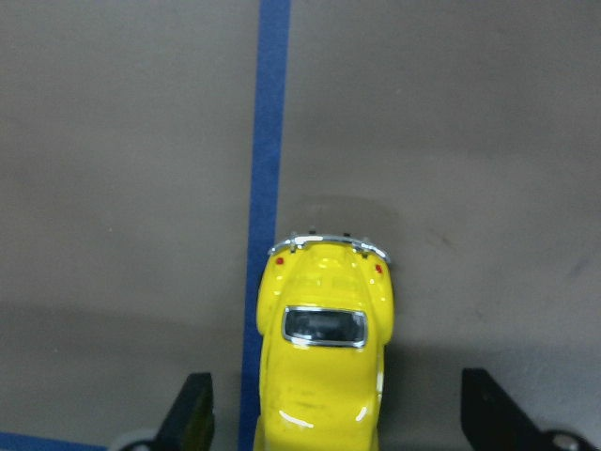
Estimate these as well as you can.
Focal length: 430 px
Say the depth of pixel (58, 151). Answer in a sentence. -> The distance from the camera to pixel (58, 151) is 16.2 centimetres.
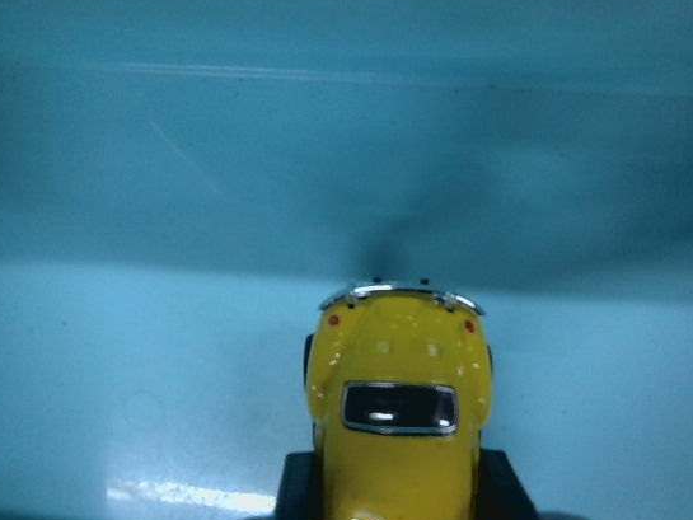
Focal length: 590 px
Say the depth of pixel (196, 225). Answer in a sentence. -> The distance from the camera to pixel (196, 225) is 18.8 centimetres.
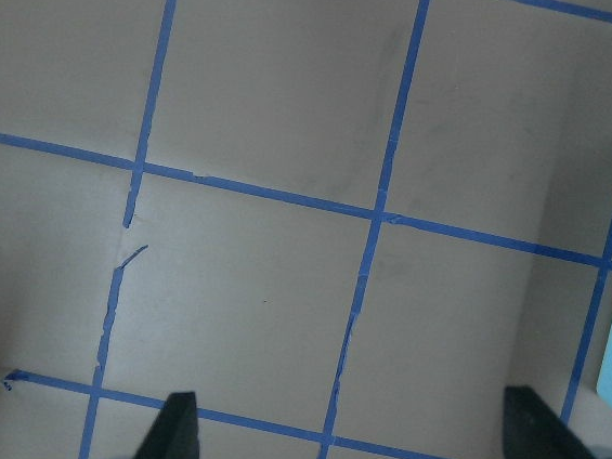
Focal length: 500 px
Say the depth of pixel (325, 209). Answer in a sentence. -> The distance from the camera to pixel (325, 209) is 51.1 centimetres.
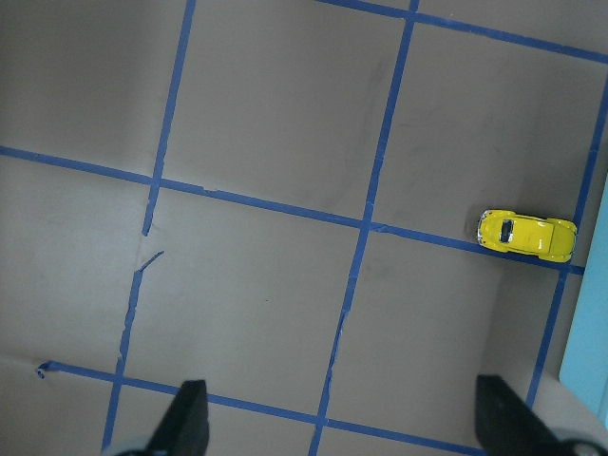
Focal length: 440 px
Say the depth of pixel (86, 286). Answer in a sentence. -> The distance from the camera to pixel (86, 286) is 51.6 centimetres.
